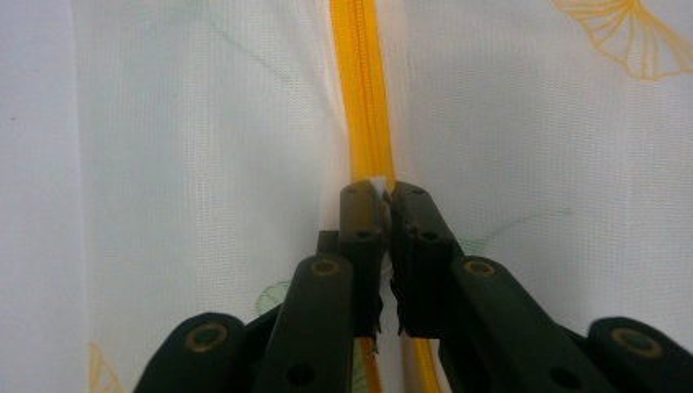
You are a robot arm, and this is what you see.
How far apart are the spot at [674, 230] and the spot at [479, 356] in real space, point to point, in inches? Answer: Best guess: 4.3 in.
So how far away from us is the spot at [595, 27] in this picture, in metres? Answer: About 0.122 m from the camera.
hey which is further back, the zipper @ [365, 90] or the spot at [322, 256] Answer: The zipper @ [365, 90] lies farther out.
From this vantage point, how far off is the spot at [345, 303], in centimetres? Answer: Close to 6.1 cm.
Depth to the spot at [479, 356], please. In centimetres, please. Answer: About 5.8 cm.
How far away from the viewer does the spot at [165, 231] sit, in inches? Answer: About 4.5 in from the camera.
